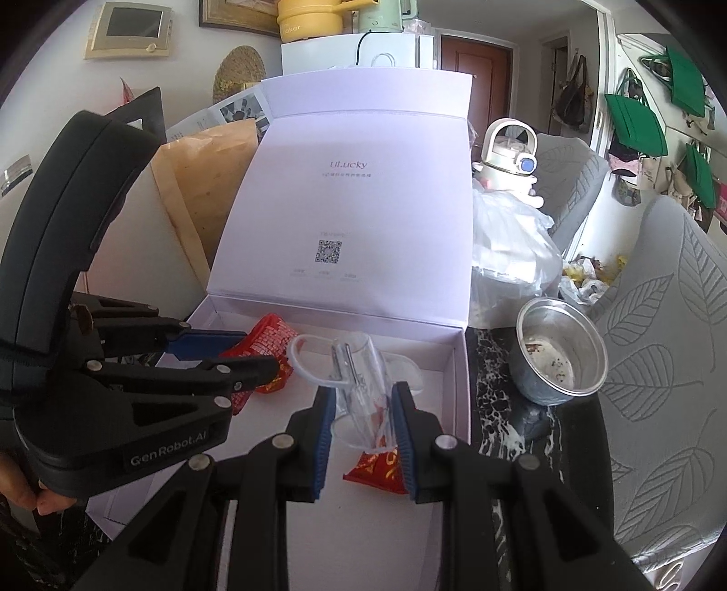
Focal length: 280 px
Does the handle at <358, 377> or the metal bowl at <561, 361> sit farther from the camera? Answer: metal bowl
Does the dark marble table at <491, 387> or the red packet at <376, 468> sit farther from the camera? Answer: dark marble table
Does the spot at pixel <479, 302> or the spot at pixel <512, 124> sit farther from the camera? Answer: spot at pixel <512, 124>
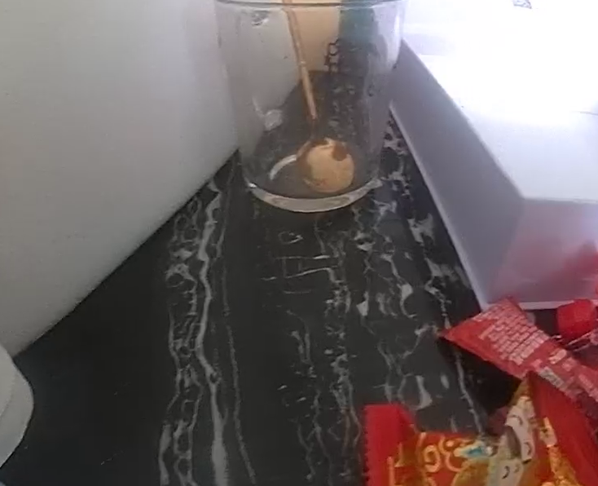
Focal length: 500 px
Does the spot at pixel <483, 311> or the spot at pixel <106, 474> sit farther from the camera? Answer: spot at pixel <483, 311>
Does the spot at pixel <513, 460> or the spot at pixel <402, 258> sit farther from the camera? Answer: spot at pixel <402, 258>
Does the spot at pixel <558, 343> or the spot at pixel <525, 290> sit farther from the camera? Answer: spot at pixel <525, 290>
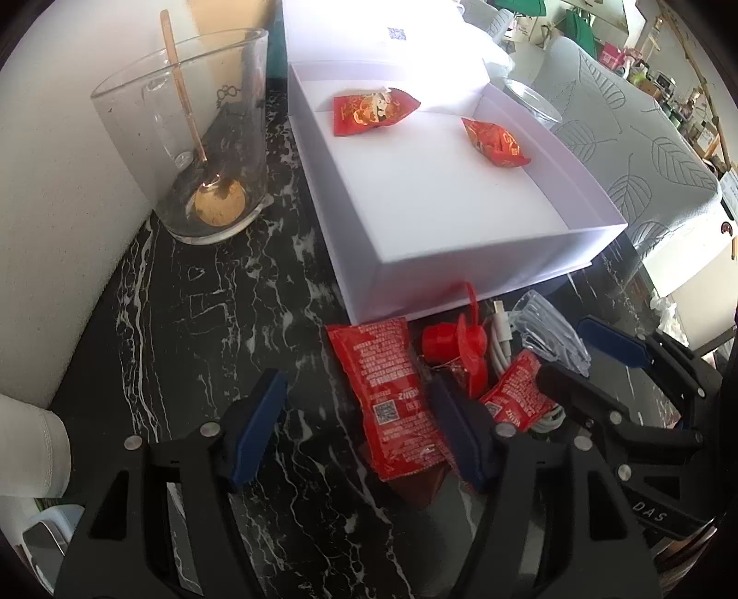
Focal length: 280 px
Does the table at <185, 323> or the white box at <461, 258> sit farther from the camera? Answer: table
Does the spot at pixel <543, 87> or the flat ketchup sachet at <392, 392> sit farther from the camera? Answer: spot at pixel <543, 87>
